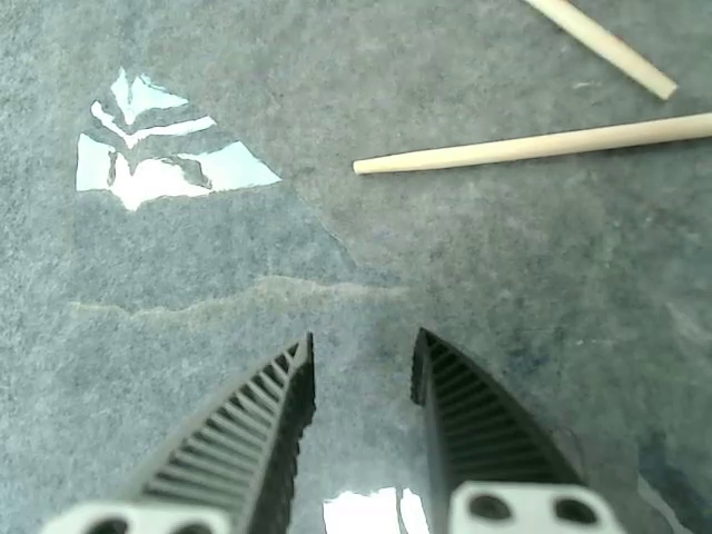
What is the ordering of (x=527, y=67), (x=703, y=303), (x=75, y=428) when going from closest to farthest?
1. (x=703, y=303)
2. (x=527, y=67)
3. (x=75, y=428)

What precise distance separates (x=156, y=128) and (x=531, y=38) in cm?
13.3

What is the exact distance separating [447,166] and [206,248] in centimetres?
8.5

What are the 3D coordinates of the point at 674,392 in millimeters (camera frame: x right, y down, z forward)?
(78, 30, 123)

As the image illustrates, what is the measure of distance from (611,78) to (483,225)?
54 mm

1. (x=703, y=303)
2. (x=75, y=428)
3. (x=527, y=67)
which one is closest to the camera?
(x=703, y=303)

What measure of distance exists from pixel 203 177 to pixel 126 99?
0.051 meters

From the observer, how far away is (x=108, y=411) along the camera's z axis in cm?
17.3

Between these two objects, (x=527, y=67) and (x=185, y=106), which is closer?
(x=527, y=67)

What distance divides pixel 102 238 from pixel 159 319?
42 mm

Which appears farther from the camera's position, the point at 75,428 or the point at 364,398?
the point at 75,428

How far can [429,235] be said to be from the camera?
0.489 feet

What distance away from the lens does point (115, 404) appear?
0.172m

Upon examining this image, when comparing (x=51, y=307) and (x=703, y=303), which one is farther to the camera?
(x=51, y=307)

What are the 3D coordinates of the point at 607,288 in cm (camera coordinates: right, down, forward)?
(6.6, 0.5, 13.2)

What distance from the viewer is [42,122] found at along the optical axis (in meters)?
0.208

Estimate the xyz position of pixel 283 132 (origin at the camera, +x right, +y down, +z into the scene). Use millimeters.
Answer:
(-24, -46, 171)

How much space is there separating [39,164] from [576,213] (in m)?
0.201

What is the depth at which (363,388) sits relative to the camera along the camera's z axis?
147 millimetres

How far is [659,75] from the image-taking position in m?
0.136

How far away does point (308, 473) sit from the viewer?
0.482ft

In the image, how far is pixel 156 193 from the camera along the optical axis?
18.3 cm

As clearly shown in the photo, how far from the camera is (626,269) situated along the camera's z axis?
13.1 cm
